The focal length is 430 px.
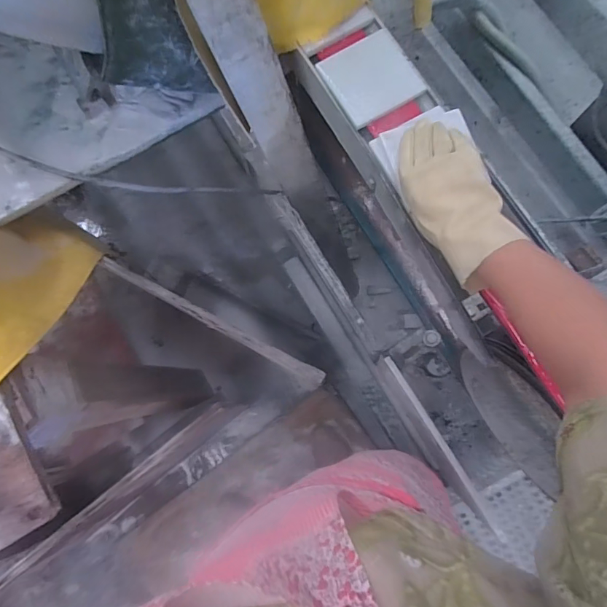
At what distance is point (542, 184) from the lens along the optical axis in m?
1.258

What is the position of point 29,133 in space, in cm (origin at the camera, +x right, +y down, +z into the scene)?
(-38.7, -24.0, 61.3)

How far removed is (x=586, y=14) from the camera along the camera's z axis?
0.884 m

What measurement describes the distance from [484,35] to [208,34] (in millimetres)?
1032

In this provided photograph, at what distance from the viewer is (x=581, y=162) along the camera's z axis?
1106 millimetres

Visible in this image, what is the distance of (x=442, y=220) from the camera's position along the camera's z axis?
1.445ft

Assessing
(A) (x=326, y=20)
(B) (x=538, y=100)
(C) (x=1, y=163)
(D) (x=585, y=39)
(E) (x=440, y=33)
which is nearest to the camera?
(A) (x=326, y=20)

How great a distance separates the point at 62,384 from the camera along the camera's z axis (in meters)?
0.583

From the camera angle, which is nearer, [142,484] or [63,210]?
[142,484]

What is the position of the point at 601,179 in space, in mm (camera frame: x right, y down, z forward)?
(761, -316, 1099)

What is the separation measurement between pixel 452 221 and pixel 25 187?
0.570 m

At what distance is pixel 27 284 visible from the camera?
1.895 feet

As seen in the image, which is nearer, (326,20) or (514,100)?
(326,20)

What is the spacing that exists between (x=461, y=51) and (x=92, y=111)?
1126mm

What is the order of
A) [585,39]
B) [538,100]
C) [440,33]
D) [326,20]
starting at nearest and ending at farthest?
1. [326,20]
2. [585,39]
3. [538,100]
4. [440,33]

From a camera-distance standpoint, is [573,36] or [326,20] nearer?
[326,20]

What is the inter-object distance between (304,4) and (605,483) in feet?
1.881

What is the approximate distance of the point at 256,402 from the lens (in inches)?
48.07

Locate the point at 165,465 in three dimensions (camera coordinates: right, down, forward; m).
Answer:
(-0.371, 0.436, 1.165)

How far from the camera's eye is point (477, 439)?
117.8 cm

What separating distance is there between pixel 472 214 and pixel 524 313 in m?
0.122

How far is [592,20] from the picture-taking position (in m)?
0.880

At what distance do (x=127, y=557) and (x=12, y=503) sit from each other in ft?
3.164
